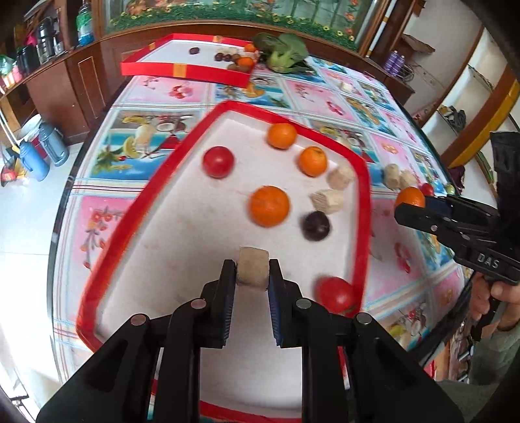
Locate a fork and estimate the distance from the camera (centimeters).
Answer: no fork visible
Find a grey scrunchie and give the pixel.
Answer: not in view
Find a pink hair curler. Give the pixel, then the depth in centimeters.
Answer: not in this picture
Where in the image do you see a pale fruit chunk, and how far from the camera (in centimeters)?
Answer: (252,266), 11.0cm
